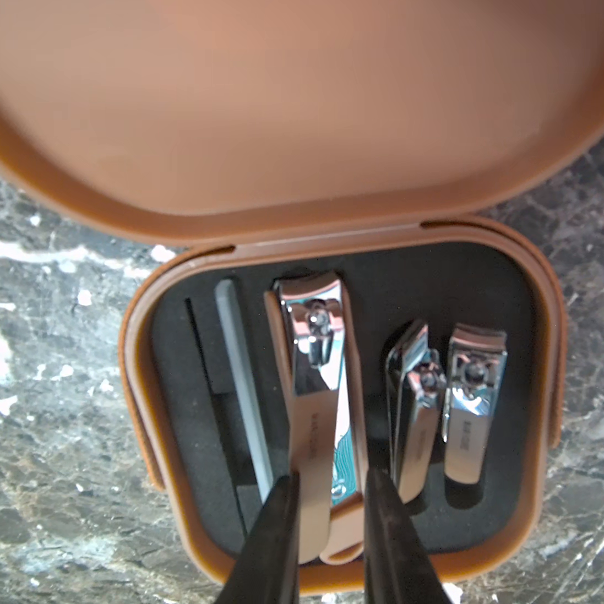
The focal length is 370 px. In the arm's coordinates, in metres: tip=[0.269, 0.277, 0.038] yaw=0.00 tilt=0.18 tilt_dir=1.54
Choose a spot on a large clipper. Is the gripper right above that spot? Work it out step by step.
Large clipper: at (320, 390)
Where the gripper would land: (332, 483)
Offset right in the image ≈ -0.003 m
Offset up in the image ≈ 0.026 m
Image right, in the arm's axes = (cos(yaw), sin(yaw)) = (cos(0.00), sin(0.00)) = (1.000, 0.000)
Image up, in the arm's axes = (-sin(yaw), cos(yaw)) = (0.000, 1.000)
Move = offset right * image right + offset up * image up = -0.003 * (1.000, 0.000) + 0.026 * (0.000, 1.000) = (-0.003, 0.026) m
Goal = tip + move = (0.269, 0.277) + (-0.003, 0.026) = (0.266, 0.303) m
Length of the move = sqrt((-0.003)^2 + 0.026^2) = 0.026 m
Lined up (within 0.02 m)? 0.026 >= 0.02, so no
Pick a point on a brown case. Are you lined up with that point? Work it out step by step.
Brown case: at (548, 390)
Where the gripper would land: (332, 483)
Offset right in the image ≈ 0.056 m
Offset up in the image ≈ 0.024 m
Image right, in the arm's axes = (cos(yaw), sin(yaw)) = (cos(0.00), sin(0.00)) = (1.000, 0.000)
Image up, in the arm's axes = (-sin(yaw), cos(yaw)) = (0.000, 1.000)
Move = offset right * image right + offset up * image up = 0.056 * (1.000, 0.000) + 0.024 * (0.000, 1.000) = (0.056, 0.024) m
Goal = tip + move = (0.269, 0.277) + (0.056, 0.024) = (0.325, 0.301) m
Length of the move = sqrt(0.056^2 + 0.024^2) = 0.061 m
Lined up (within 0.02 m)? 0.061 >= 0.02, so no
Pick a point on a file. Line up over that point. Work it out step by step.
File: at (243, 390)
Where the gripper would land: (332, 483)
Offset right in the image ≈ -0.023 m
Offset up in the image ≈ 0.024 m
Image right, in the arm's axes = (cos(yaw), sin(yaw)) = (cos(0.00), sin(0.00)) = (1.000, 0.000)
Image up, in the arm's axes = (-sin(yaw), cos(yaw)) = (0.000, 1.000)
Move = offset right * image right + offset up * image up = -0.023 * (1.000, 0.000) + 0.024 * (0.000, 1.000) = (-0.023, 0.024) m
Goal = tip + move = (0.269, 0.277) + (-0.023, 0.024) = (0.246, 0.301) m
Length of the move = sqrt((-0.023)^2 + 0.024^2) = 0.033 m
Lined up before moving (within 0.02 m)? 0.033 >= 0.02, so no
